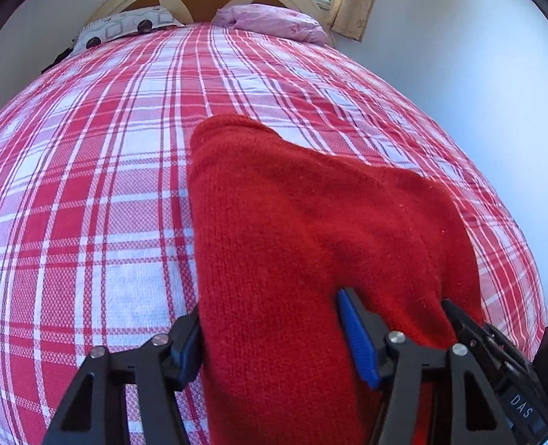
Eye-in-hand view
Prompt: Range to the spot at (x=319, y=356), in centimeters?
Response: 7.7

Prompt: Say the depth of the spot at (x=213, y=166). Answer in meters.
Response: 0.128

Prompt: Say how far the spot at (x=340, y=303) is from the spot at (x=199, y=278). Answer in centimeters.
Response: 6.4

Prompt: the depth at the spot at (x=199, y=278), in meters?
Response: 0.093

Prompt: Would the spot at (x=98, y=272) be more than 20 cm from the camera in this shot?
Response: no

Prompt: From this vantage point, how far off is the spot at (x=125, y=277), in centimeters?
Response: 12.2

